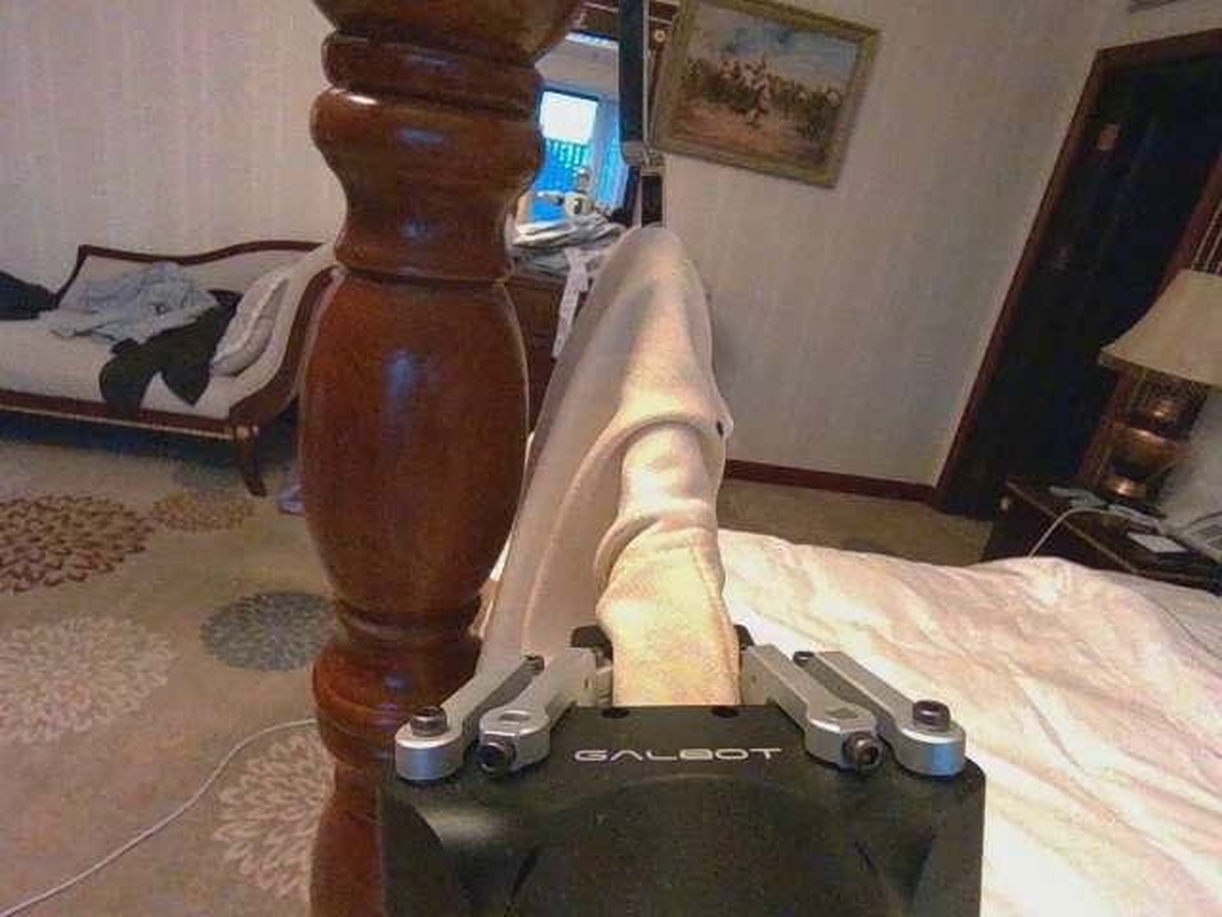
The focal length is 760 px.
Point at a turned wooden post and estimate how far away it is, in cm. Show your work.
Pixel: (411, 421)
Edges: (301, 452), (522, 461)
Size in the image = √((522 - 301)² + (461 - 452)²) = 221 px
Actual size ≈ 7.6 cm
Depth = focal length · actual size / size in the image = 760 · 7.6 / 221 = 26.1 cm
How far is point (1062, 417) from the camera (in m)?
3.476
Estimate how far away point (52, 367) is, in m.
2.484
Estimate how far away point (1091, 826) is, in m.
0.998
